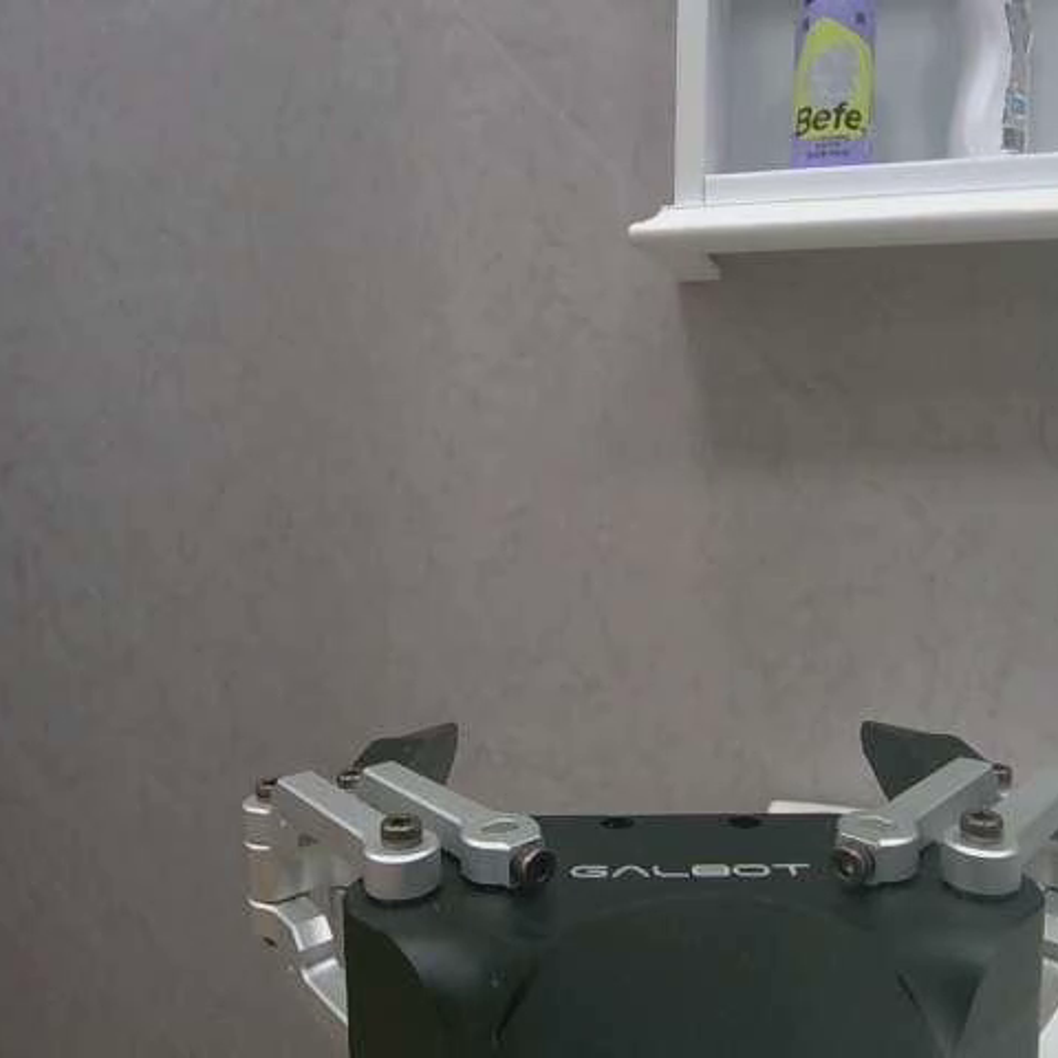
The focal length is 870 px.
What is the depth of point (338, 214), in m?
0.665
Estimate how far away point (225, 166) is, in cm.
68.6
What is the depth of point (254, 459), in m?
0.707
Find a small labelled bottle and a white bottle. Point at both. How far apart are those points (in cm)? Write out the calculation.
Small labelled bottle: at (836, 71), depth ≈ 48.2 cm
White bottle: at (1001, 45), depth ≈ 49.4 cm
Difference in the image plane ≈ 10.1 cm
Depth difference = 49.4 − 48.2 = 1.2 cm
Distance = √(difference in the image plane² + depth difference²) = √(10.1² + 1.2²) = 10.2 cm
